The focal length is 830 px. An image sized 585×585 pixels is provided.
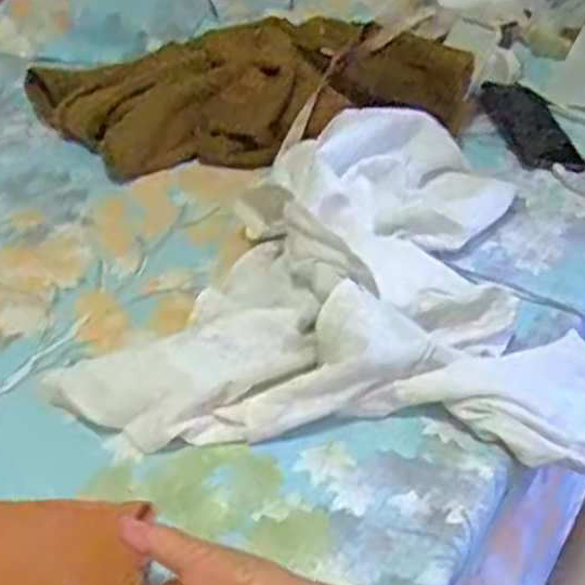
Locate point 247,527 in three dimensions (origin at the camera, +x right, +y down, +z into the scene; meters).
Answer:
(-0.029, 0.153, 0.544)

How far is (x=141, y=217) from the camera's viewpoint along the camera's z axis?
2.842ft

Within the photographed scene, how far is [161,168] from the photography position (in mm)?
924

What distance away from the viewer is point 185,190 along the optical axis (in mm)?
889

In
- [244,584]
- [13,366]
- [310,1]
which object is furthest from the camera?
[310,1]

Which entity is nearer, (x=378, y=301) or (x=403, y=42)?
(x=378, y=301)

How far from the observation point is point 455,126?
929mm

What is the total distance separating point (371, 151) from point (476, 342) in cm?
22.6

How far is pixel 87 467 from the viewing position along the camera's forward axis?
1.954 feet

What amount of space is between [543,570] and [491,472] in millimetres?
256

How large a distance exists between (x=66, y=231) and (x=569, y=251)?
0.502 metres

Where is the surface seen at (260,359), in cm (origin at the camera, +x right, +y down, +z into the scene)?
(-2.3, 4.9, 61.2)

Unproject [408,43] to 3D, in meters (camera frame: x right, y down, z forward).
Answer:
(0.122, -0.261, 0.876)

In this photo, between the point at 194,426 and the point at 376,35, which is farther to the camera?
the point at 376,35

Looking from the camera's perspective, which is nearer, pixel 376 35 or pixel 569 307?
pixel 569 307

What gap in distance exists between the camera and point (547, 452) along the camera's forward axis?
59.5 cm

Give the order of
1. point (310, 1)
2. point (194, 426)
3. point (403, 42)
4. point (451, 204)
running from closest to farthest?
point (194, 426), point (451, 204), point (403, 42), point (310, 1)

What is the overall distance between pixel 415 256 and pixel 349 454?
0.635 ft

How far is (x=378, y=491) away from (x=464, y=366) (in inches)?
4.47

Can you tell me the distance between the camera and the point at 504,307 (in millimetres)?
677

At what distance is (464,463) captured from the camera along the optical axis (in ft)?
1.914

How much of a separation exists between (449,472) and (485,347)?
4.74 inches

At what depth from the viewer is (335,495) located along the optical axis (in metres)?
0.557
